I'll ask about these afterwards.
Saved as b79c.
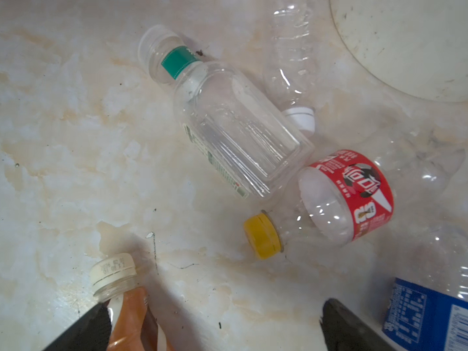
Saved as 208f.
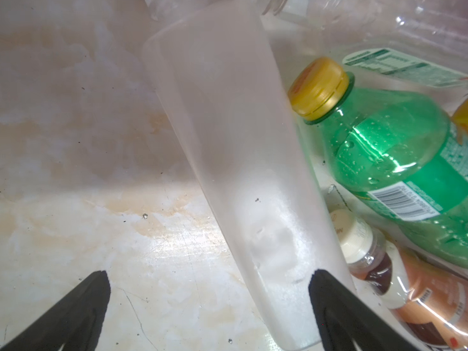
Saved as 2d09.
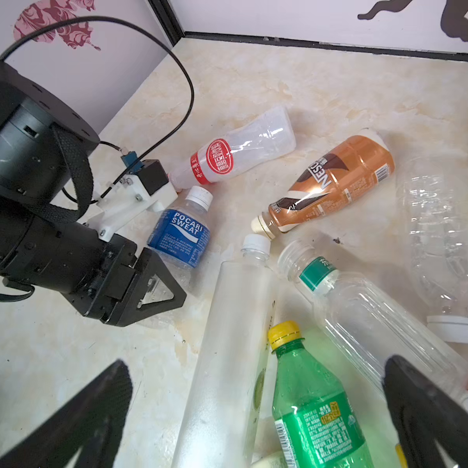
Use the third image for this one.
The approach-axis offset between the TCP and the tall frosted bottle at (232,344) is 100 millimeters.
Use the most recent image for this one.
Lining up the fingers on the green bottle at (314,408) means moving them 44 millimeters right and 111 millimeters down.
